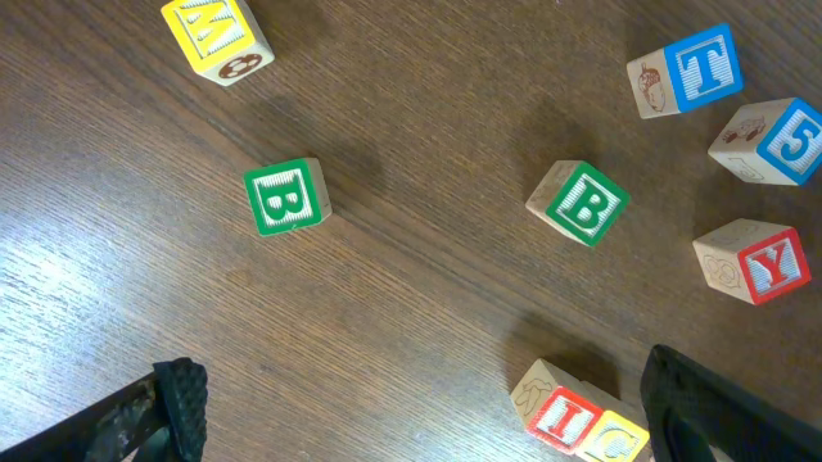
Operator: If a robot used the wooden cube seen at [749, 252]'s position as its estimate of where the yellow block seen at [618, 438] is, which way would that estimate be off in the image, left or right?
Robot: right
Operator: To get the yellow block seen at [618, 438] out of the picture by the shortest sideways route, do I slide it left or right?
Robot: right
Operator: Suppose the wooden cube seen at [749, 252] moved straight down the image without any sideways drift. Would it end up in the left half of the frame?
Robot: no
